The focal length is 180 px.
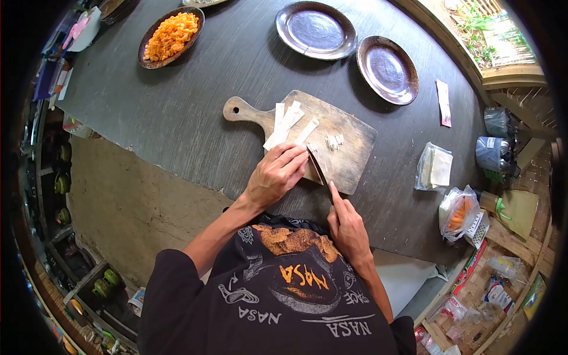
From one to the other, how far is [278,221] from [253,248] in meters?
0.10

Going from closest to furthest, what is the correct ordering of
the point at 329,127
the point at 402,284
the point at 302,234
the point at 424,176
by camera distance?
the point at 302,234 < the point at 329,127 < the point at 424,176 < the point at 402,284

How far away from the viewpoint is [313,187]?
0.39 metres

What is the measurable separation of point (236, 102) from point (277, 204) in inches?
8.97

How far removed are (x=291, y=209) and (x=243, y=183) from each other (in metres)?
0.12

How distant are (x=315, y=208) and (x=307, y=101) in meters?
0.23

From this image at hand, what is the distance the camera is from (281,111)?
332mm

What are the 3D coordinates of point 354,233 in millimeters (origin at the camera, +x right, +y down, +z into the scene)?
(129, 94, 322)

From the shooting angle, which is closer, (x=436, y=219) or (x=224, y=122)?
(x=224, y=122)

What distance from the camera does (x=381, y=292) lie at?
33.1 cm

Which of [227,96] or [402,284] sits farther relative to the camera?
[402,284]

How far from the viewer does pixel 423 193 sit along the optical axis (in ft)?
1.44

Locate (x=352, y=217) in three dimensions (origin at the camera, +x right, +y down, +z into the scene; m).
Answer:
(0.127, 0.063, 0.331)

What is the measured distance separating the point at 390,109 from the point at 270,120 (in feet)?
0.98

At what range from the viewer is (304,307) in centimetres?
17.7

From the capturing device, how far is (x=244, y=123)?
0.34m

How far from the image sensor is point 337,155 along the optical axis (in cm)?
36.8

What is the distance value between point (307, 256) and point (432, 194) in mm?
488

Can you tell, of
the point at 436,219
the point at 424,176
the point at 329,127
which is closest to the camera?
the point at 329,127

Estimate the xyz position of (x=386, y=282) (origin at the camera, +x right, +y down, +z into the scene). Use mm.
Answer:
(442, 433, 629)

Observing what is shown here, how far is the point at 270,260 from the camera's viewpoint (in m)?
0.28

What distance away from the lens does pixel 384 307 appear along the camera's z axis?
32.0cm
